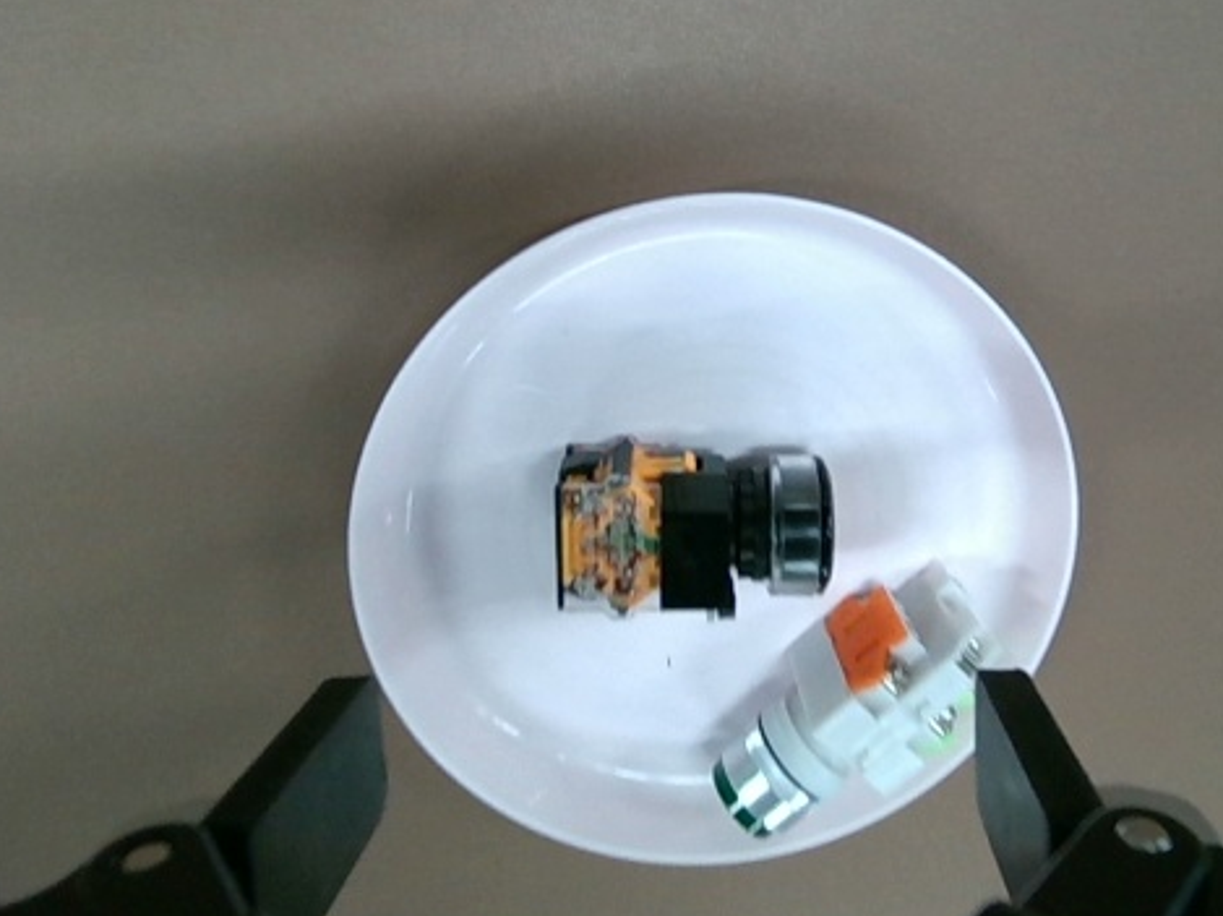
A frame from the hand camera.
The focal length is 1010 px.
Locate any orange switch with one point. (687, 531)
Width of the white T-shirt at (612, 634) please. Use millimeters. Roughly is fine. no white T-shirt in view
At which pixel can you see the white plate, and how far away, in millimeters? (687, 306), 256 mm
